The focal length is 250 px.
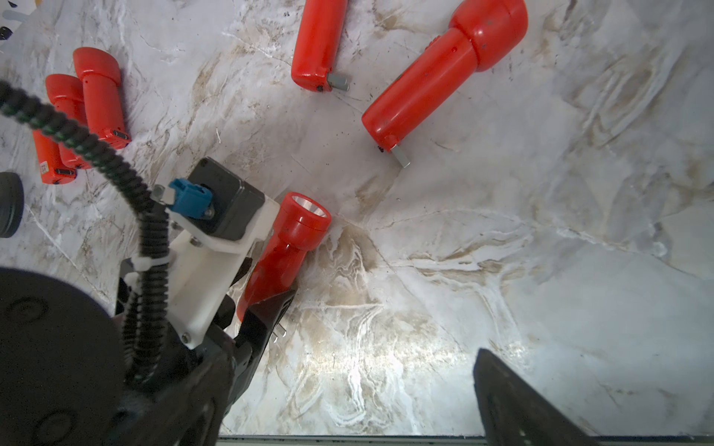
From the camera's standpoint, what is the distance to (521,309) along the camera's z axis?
0.595 ft

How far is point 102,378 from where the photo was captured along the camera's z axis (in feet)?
0.217

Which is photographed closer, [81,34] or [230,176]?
[230,176]

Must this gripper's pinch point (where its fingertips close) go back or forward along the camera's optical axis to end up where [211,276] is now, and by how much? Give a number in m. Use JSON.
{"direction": "forward", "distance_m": 0.051}

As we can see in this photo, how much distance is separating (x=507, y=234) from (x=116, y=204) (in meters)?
0.483

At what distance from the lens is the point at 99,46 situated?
39.0cm

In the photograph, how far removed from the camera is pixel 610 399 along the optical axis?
16.2 cm

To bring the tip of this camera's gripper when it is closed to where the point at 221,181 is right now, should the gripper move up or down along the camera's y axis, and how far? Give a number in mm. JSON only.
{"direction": "up", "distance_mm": 71}

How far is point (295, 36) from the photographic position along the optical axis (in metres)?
0.262

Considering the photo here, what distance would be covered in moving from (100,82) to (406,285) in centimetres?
46.0

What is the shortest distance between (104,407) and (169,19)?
44.1 cm

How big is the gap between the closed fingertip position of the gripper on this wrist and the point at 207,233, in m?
0.095

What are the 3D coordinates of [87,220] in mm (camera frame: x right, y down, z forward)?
(-402, -1, 380)

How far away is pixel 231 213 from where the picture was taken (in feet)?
0.435

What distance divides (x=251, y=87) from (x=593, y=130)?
1.015 ft

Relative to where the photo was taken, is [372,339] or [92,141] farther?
[372,339]

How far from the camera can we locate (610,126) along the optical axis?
0.553 feet

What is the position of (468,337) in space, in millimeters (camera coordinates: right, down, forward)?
(90, 83, 192)

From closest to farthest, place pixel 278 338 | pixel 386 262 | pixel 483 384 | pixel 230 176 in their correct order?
1. pixel 483 384
2. pixel 230 176
3. pixel 386 262
4. pixel 278 338

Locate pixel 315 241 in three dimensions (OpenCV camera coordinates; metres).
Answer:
(-0.029, 0.015, 0.205)

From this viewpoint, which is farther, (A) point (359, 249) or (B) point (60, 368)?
(A) point (359, 249)

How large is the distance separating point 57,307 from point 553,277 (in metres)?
0.246

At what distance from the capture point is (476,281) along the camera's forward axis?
0.631 ft

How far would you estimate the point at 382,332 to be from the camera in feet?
0.707

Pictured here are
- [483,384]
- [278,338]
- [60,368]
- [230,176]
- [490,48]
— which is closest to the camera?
[60,368]

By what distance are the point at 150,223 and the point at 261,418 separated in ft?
0.787

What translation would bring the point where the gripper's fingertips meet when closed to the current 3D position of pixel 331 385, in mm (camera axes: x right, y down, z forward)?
(-20, 90, 135)
